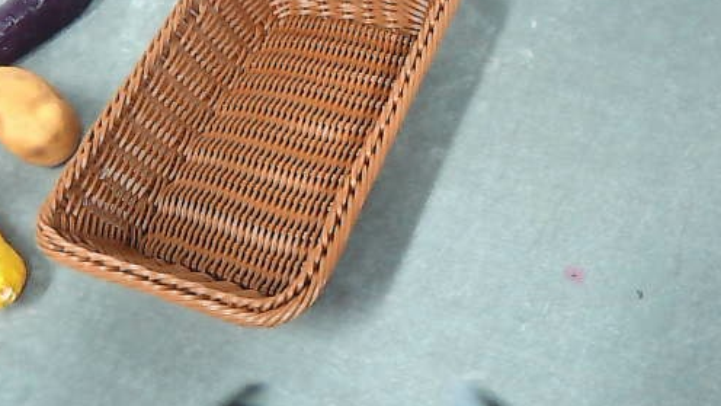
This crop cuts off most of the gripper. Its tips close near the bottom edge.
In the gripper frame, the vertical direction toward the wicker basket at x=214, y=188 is down.
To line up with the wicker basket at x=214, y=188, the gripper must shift left.
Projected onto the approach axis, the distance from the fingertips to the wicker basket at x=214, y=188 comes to 0.32 metres.
